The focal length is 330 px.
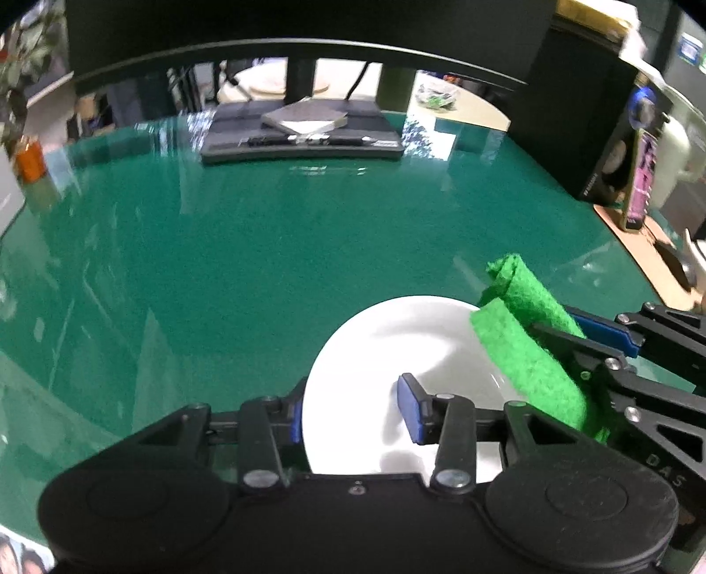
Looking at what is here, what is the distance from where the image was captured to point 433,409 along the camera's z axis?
103 millimetres

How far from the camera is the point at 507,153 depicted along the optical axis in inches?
16.65

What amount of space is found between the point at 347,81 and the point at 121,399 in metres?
0.807

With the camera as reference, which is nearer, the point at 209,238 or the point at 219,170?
the point at 209,238

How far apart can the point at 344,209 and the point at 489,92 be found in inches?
106.61

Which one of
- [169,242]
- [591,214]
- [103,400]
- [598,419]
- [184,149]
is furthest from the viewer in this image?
[591,214]

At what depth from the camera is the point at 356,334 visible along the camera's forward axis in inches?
5.19

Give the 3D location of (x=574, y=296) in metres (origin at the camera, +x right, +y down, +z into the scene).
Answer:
(0.195, -0.008, 0.250)

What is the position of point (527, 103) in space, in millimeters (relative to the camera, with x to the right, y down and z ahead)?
(276, -330, 409)

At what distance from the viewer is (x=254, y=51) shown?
0.234 m

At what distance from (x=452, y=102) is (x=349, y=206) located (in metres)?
0.575

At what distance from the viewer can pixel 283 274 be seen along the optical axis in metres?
0.215

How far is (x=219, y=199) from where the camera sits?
255 mm

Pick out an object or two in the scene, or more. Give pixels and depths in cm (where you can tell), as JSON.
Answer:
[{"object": "green table", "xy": [265, 247], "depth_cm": 22.7}, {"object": "folded green cloth", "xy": [530, 353], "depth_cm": 12.5}, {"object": "black box", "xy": [569, 115], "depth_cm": 33.8}, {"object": "orange jar", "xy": [29, 159]}, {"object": "white bowl", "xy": [397, 345], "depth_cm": 14.7}]

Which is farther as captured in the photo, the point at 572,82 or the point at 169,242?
the point at 572,82

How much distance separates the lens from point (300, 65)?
12.39 inches

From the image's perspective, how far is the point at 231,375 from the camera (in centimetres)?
16.6

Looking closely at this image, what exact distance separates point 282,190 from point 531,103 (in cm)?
43.2
